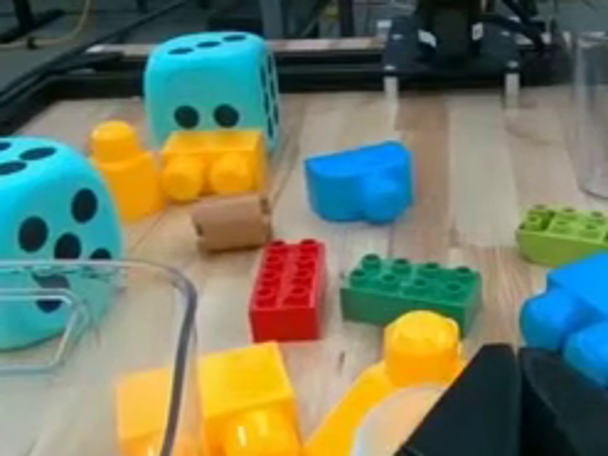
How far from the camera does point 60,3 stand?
529.2 cm

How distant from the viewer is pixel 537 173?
1.765ft

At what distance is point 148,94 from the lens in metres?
0.582

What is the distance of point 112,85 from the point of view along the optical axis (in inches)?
30.88

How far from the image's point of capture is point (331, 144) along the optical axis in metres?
0.624

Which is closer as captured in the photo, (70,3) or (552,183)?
(552,183)

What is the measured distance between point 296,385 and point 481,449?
29.8 cm

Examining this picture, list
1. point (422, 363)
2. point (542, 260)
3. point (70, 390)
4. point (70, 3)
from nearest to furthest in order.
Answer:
point (422, 363)
point (70, 390)
point (542, 260)
point (70, 3)

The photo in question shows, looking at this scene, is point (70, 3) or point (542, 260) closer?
point (542, 260)

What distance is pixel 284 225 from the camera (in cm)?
51.0

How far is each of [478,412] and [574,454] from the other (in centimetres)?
1.3

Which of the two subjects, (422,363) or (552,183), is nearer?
(422,363)

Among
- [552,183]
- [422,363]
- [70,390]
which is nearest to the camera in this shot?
[422,363]

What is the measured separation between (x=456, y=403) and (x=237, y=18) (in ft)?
9.093

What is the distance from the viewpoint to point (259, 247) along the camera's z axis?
1.594 ft

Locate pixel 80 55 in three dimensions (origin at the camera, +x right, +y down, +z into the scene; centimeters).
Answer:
(-21.6, -17.0, 84.5)

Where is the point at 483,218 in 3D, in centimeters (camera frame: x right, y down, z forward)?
(11.2, -0.6, 48.7)

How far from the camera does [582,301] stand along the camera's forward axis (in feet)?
1.120

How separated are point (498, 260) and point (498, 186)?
0.101 meters

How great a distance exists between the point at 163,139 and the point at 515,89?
0.298 meters

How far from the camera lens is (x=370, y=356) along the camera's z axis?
37.7cm

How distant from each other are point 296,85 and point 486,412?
687mm

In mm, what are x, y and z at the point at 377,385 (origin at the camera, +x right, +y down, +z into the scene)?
(29, 61, 305)
